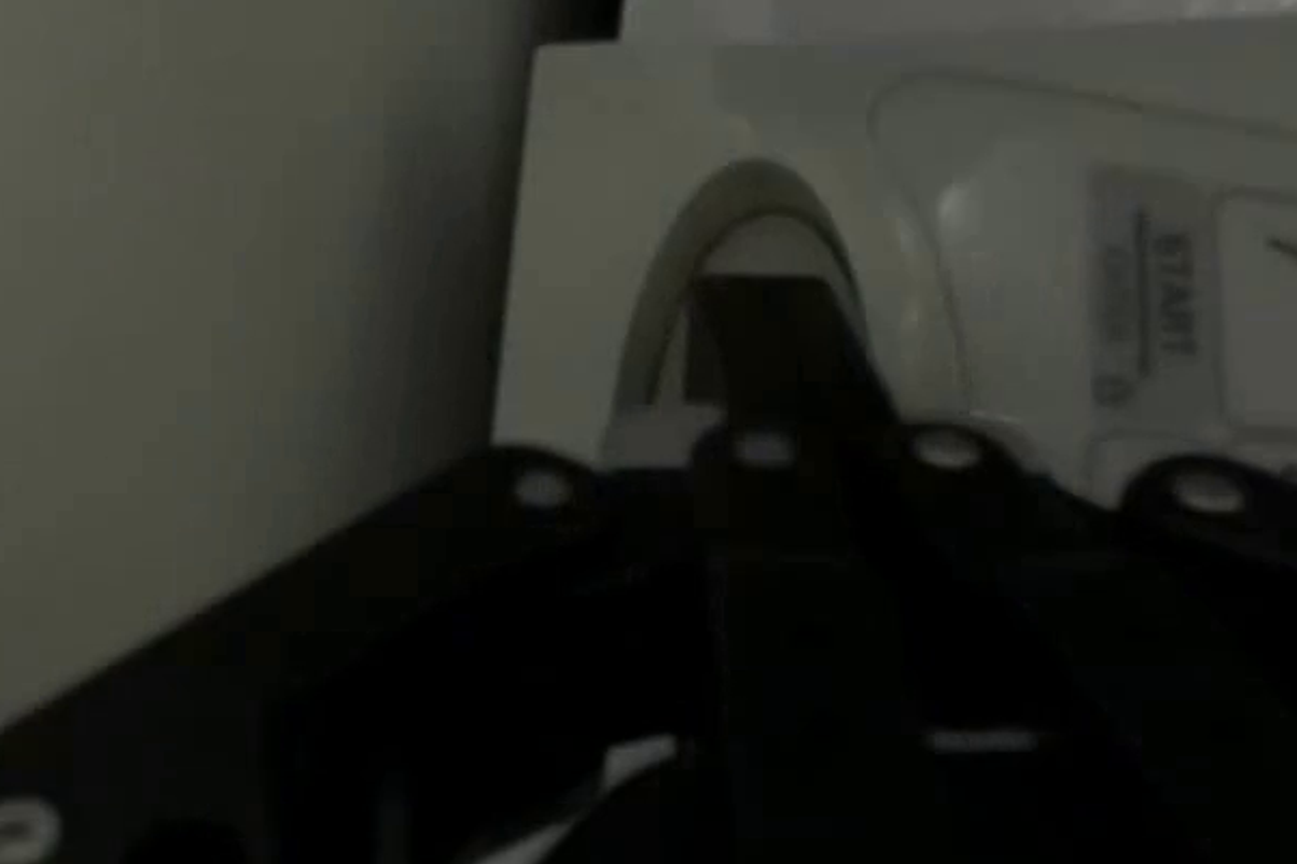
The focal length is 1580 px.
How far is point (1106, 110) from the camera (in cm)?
17.1
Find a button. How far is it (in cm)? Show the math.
Position in the image: (1280, 311)
Opposite edges: (1278, 202), (1285, 426)
Size in the image = sqrt((1285 - 1278)^2 + (426 - 202)^2) = 224 px
Actual size ≈ 2.3 cm
Distance = focal length * actual size / size in the image = 1580 * 2.3 / 224 = 16.2 cm
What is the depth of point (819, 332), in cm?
14.9
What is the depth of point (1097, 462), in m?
0.159
